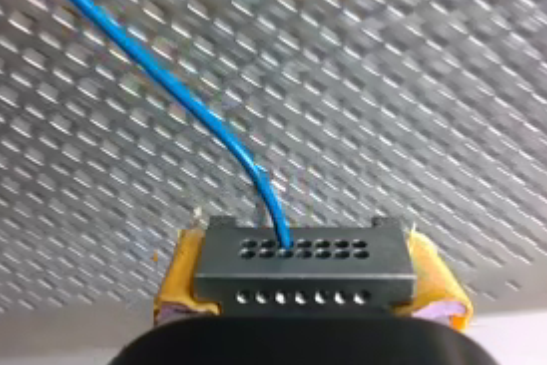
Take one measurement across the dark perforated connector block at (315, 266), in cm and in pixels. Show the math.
Actual size: about 4.0 cm
Edge pixels: (198, 266), (412, 266)
Size in pixels = 412 - 198 = 214 px
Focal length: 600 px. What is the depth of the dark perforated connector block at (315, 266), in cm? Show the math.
Distance from the camera = focal length * actual size / size in pixels = 600 * 4.0 / 214 = 11.2 cm
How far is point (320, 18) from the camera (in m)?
0.282
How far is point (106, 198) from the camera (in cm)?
35.1
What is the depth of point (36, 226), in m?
0.363
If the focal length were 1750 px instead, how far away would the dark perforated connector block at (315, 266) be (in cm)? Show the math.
Distance from the camera = focal length * actual size / size in pixels = 1750 * 4.0 / 214 = 32.7 cm
